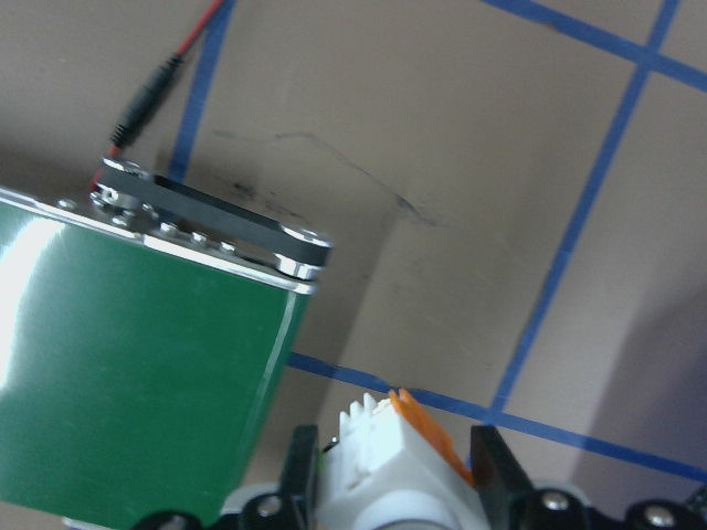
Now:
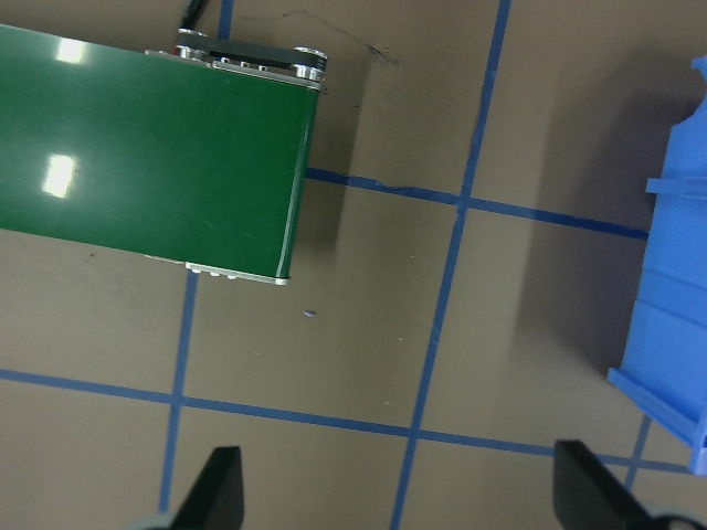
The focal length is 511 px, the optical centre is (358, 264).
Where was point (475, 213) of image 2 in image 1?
[505, 433]
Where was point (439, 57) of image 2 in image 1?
[494, 226]
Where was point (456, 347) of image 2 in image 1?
out of view
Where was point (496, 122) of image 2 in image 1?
[557, 320]
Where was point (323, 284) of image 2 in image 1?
hidden
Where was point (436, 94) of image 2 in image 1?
[482, 274]
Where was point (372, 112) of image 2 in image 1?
[387, 287]
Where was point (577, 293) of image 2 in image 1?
out of view
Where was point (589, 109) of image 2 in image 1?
[684, 319]
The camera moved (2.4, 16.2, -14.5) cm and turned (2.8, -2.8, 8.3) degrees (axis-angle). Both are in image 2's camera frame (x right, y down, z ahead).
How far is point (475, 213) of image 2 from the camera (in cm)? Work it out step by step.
In image 1: (505, 433)
Lens distortion: small
With the camera's turn undone = (505, 433) rotated by (-2.8, 2.8, -8.3) degrees = (561, 438)
Parallax in y = 438 - 213 = 225 px
Pixels from centre = 438 - 264 = 174 px
Depth = (focal length * move down - pixels from centre * move ahead) / parallax = (511 * 16.2 - 174 * (-14.5)) / 225 = (8278.2 - (-2523)) / 225 = 10801.2 / 225 = 48.0 cm
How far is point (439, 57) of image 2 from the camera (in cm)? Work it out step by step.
In image 1: (494, 226)
Lens distortion: small
With the camera's turn undone = (494, 226) rotated by (-2.8, 2.8, -8.3) degrees = (515, 229)
Parallax in y = 229 - 57 = 172 px
Pixels from centre = 229 - 264 = -35 px
Depth = (focal length * move down - pixels from centre * move ahead) / parallax = (511 * 16.2 - (-35) * (-14.5)) / 172 = (8278.2 - 507.5) / 172 = 7770.7 / 172 = 45.2 cm
